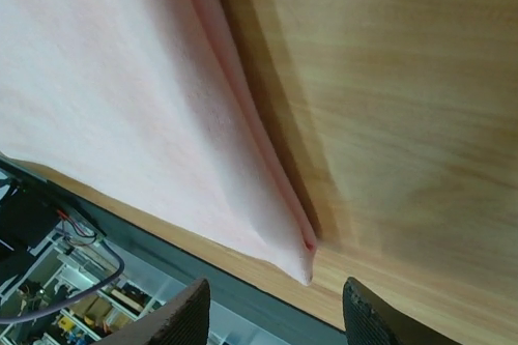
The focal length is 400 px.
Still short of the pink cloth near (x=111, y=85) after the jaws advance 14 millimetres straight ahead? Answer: Yes.
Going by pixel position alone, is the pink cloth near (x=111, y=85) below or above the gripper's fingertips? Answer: Above.
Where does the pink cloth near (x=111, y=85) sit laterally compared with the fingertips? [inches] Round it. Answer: left: 2
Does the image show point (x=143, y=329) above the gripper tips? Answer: No.
